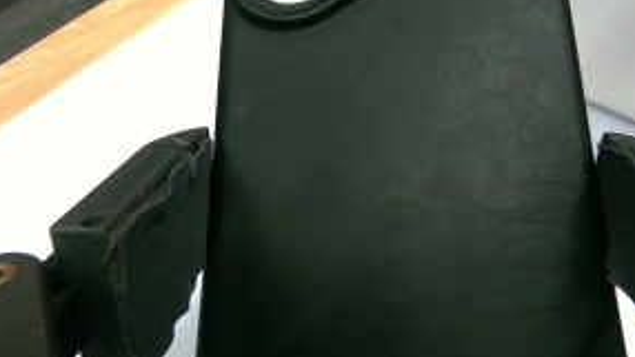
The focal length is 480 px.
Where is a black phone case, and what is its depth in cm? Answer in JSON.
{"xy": [407, 291], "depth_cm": 8.5}
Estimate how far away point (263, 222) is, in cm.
9.2
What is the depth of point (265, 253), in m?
0.090
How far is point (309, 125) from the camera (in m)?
0.095
